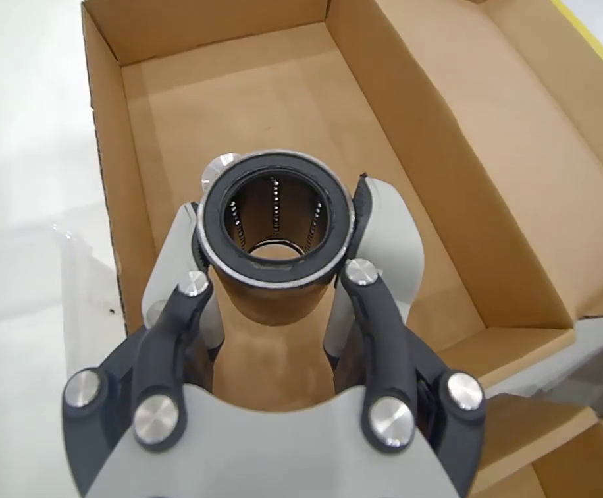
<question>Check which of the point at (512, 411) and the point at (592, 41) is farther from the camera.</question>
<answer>the point at (592, 41)</answer>
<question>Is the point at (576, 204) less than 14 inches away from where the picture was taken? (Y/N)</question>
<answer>Y</answer>
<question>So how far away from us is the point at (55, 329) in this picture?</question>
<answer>8.1 inches</answer>
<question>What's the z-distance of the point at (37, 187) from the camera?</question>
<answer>8.9 inches</answer>
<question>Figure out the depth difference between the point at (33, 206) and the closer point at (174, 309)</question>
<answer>5.6 inches</answer>
